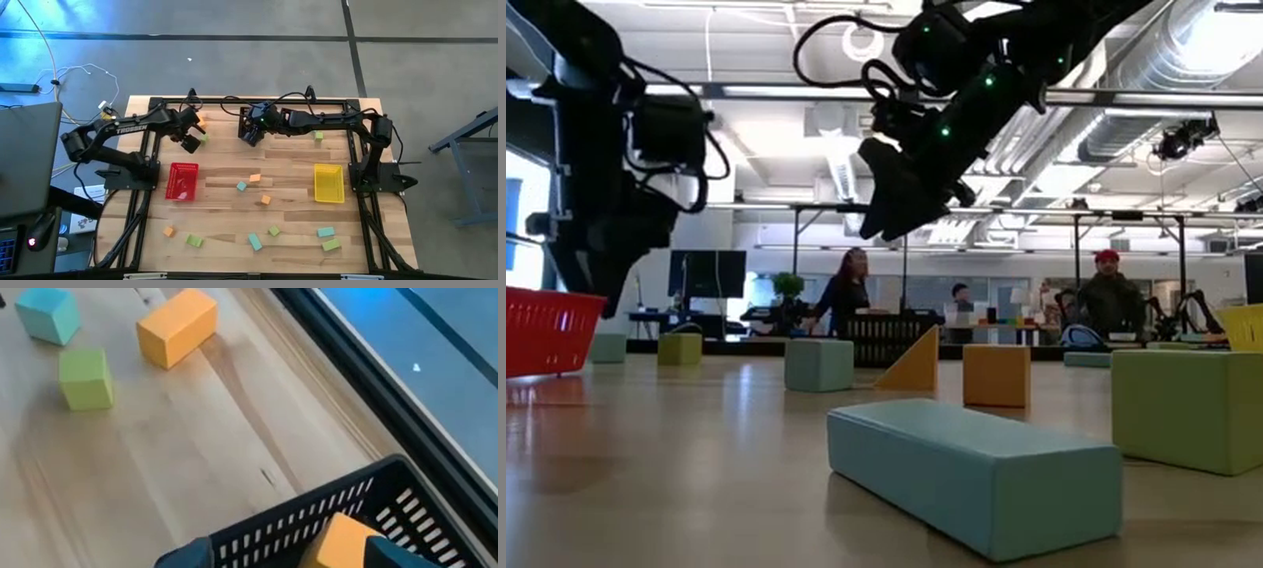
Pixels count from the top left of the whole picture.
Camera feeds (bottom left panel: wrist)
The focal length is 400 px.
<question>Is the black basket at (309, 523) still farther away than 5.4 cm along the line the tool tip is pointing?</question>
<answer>yes</answer>
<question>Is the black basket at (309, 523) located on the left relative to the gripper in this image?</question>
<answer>no</answer>
